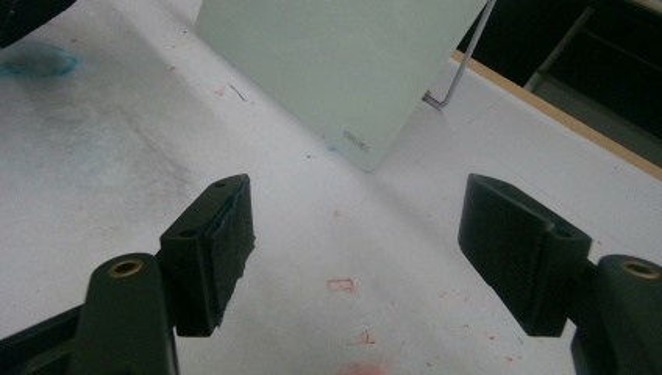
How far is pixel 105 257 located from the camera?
151 millimetres

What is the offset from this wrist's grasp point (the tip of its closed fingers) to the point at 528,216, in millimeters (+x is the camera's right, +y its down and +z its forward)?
(36, 0, -35)

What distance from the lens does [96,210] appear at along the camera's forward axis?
165 millimetres

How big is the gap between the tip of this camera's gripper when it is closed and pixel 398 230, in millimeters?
104

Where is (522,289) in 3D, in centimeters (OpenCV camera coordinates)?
(4.5, 2.4, 7.9)

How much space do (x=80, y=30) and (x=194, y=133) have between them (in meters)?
0.145

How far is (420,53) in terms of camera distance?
0.677 feet

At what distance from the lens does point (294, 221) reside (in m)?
0.193

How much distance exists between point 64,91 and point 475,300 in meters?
0.280

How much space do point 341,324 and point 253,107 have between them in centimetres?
16.9

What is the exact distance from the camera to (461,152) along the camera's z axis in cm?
28.7

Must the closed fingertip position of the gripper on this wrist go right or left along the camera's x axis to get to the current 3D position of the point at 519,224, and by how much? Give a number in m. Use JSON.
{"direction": "right", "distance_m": 0.036}

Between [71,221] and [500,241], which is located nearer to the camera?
[500,241]

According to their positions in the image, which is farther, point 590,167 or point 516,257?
point 590,167

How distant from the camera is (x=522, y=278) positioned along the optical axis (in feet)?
0.258

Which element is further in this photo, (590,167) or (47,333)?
(590,167)

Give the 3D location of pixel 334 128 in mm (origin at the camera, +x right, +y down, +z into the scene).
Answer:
(3, -42, 243)

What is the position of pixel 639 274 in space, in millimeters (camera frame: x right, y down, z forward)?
(58, 17, 64)

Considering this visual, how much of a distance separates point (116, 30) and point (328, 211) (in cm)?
23.7

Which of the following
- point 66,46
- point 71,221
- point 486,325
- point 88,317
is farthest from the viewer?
point 66,46

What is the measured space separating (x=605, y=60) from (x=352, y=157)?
1610 millimetres

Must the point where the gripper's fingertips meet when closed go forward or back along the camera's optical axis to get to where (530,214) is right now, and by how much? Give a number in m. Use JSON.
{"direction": "back", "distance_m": 0.036}

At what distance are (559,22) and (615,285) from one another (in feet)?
5.671

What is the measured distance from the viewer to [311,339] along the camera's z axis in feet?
0.494

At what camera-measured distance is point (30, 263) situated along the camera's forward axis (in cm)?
14.1

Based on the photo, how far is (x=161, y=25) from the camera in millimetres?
299

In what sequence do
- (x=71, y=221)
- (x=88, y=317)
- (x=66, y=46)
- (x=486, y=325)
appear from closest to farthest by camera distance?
1. (x=88, y=317)
2. (x=71, y=221)
3. (x=486, y=325)
4. (x=66, y=46)
